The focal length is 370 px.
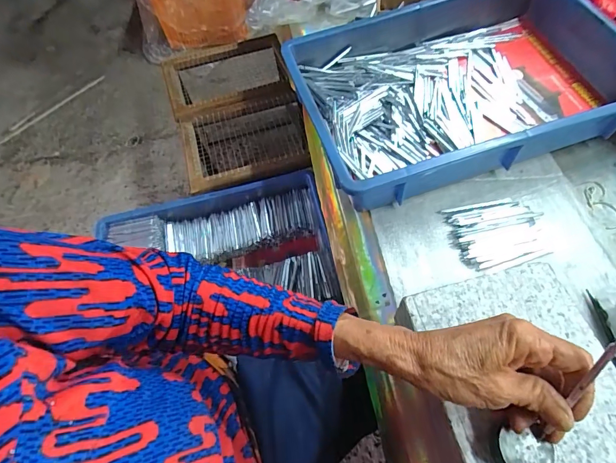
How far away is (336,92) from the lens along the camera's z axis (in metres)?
0.530

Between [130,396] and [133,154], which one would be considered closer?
[130,396]

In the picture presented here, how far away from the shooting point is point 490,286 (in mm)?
323

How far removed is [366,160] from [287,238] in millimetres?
313

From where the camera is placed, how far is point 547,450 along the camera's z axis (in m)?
0.248

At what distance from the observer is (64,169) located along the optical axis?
1.320 meters

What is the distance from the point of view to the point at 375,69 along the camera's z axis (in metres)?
0.545

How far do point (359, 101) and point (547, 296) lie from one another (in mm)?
342

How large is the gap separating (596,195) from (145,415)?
0.534 meters

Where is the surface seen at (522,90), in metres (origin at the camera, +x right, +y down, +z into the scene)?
(0.320, -0.210, 0.524)

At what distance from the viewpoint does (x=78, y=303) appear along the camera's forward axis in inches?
9.11

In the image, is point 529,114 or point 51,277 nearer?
point 51,277

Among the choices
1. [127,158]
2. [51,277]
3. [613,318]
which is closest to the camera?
[51,277]

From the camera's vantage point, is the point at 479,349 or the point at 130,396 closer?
the point at 479,349

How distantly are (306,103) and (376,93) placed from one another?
0.121 meters

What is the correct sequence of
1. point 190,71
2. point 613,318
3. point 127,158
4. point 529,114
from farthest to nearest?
point 190,71 → point 127,158 → point 529,114 → point 613,318

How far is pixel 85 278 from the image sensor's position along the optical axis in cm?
23.8

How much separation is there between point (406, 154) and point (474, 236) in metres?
0.144

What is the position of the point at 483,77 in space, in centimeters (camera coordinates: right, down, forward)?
(27.0, -23.7, 54.4)

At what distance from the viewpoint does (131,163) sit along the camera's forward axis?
133.4 cm

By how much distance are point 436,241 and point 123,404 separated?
340 mm

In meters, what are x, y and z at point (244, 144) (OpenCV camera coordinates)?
(-0.197, -0.275, 1.170)

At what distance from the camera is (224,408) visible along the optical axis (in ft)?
1.222
